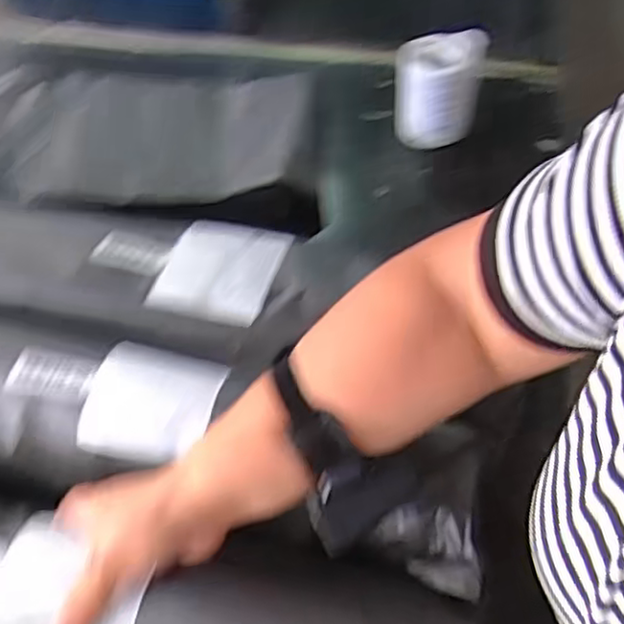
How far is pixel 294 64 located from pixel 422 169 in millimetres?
248

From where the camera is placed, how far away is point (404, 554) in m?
0.474

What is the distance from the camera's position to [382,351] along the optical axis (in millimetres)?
412

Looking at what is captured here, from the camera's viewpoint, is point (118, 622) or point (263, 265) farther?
point (263, 265)

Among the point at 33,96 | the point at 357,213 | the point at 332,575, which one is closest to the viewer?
the point at 332,575

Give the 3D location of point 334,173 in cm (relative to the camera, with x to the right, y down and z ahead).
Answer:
(2.5, -15.6, 77.1)

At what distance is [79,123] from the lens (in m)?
0.819

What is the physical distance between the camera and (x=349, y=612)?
453 millimetres

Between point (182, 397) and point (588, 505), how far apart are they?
1.046 ft

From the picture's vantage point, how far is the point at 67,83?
0.864 meters

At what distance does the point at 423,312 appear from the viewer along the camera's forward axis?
409 millimetres

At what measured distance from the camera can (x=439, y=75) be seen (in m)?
0.713

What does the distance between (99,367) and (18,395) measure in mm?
64

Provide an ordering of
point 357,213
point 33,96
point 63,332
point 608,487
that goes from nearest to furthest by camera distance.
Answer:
1. point 608,487
2. point 63,332
3. point 357,213
4. point 33,96

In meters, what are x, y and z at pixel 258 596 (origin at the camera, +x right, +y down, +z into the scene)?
(-0.035, 0.186, 0.461)

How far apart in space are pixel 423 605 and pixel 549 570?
131 mm

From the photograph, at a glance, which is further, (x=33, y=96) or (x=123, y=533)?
(x=33, y=96)

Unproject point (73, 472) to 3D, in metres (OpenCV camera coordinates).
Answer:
(-0.179, 0.120, 0.530)

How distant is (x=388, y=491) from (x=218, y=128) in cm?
50.5

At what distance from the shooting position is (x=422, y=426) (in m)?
0.434

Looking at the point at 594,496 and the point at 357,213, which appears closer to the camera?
the point at 594,496

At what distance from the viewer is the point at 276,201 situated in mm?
716

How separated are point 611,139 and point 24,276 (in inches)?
20.43
